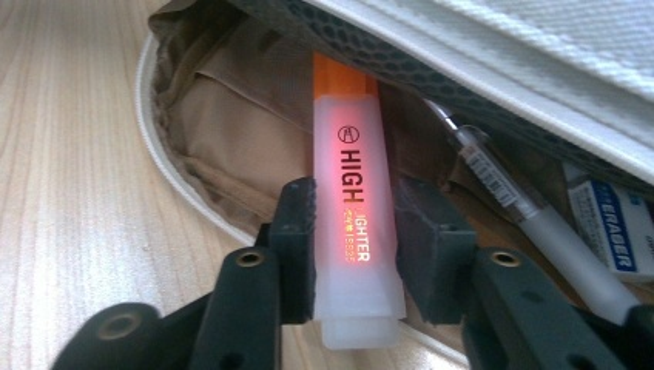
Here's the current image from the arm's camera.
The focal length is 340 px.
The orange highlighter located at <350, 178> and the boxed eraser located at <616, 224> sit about 88 millimeters from each other.
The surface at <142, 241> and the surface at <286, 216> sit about 74 millimeters from each other.
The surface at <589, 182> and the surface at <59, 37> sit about 231 millimeters from each other.
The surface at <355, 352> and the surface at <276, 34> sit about 130 millimeters from each other.
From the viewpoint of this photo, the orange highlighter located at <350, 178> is 92 millimeters away.
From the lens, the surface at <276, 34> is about 147 millimeters away.
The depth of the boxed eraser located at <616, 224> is 106 millimeters.
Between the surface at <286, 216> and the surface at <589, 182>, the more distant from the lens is the surface at <589, 182>.
